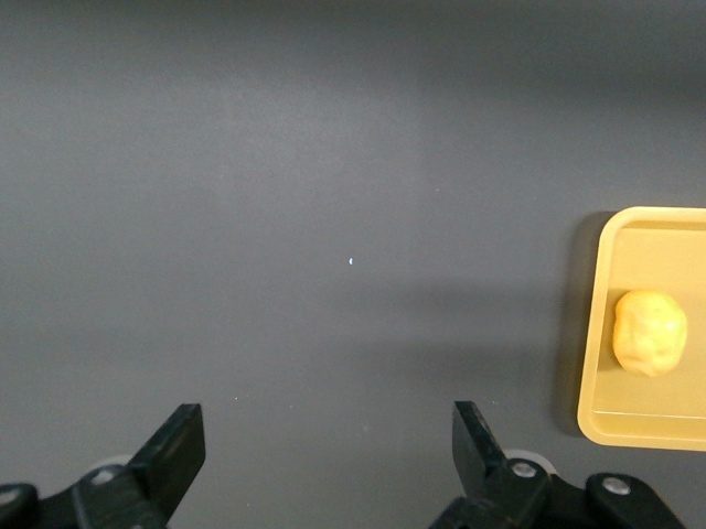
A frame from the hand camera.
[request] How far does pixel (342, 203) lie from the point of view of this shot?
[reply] around 0.47 meters
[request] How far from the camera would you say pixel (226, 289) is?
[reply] around 0.49 meters
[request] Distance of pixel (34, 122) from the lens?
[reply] around 0.47 meters
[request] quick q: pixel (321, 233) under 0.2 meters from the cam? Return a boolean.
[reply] false
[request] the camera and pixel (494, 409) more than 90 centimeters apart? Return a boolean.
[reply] false
